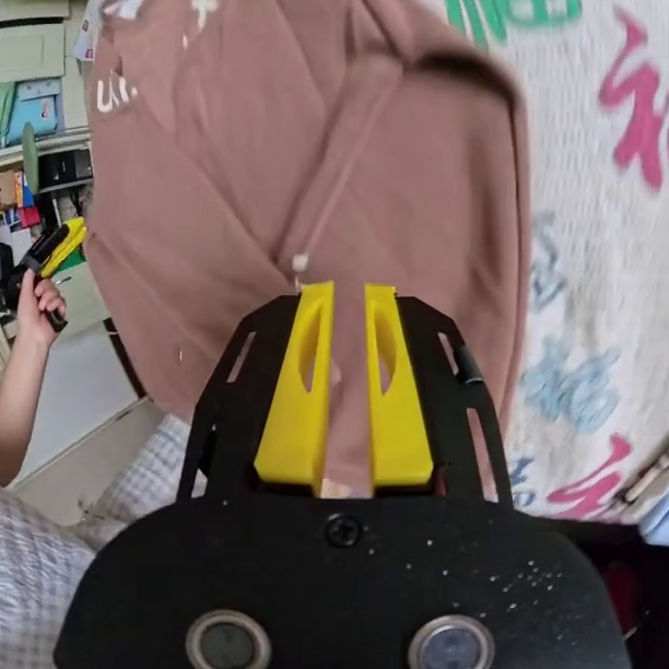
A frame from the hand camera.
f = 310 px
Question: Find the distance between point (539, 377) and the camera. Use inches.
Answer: The camera is 9.5 in from point (539, 377).

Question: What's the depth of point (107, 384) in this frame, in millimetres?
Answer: 2563 mm or so.

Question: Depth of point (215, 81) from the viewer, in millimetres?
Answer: Roughly 239 mm from the viewpoint.

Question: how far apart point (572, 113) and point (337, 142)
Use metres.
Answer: Somewhere around 0.178 m.

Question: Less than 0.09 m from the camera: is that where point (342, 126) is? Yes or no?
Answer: No.

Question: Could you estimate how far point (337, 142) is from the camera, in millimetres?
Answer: Somewhere near 214 mm.

